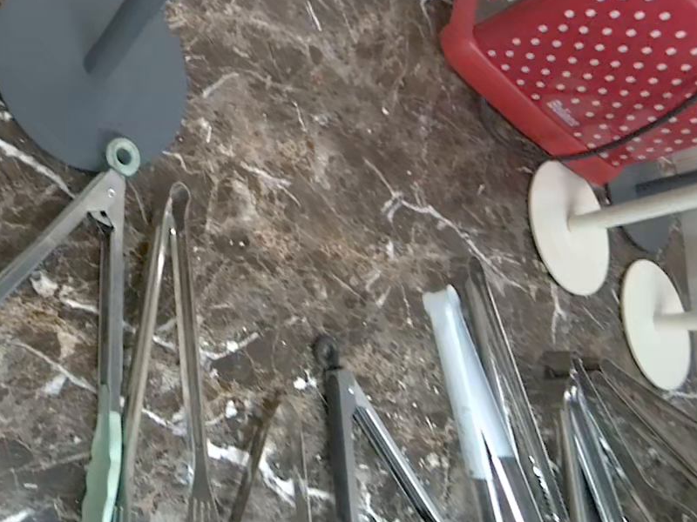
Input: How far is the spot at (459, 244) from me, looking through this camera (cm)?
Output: The spot at (459, 244) sits 60.0 cm from the camera.
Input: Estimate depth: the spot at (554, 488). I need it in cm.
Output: From the lens, the spot at (554, 488) is about 61.8 cm away.
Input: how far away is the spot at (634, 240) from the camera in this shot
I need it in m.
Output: The spot at (634, 240) lies at roughly 0.825 m from the camera.
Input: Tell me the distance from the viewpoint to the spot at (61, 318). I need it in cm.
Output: The distance between the lens and the spot at (61, 318) is 31.9 cm.
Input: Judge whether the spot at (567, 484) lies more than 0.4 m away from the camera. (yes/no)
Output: Yes
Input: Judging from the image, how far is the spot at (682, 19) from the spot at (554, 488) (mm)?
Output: From the spot at (682, 19) to the spot at (554, 488) it is 387 mm.
